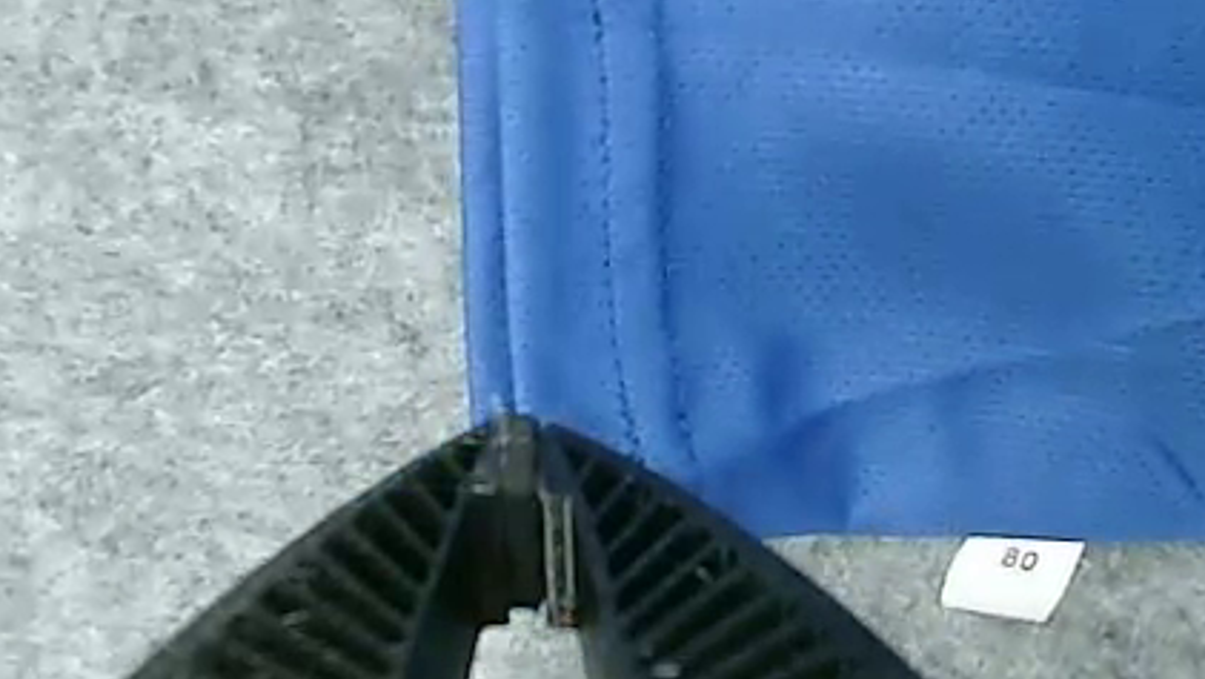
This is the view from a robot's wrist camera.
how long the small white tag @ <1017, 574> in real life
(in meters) 0.015 meters
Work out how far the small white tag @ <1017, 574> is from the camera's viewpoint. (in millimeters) 165 millimeters
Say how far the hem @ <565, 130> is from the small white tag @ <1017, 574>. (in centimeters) 8.1 centimeters
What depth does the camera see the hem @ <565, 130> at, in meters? 0.143 meters
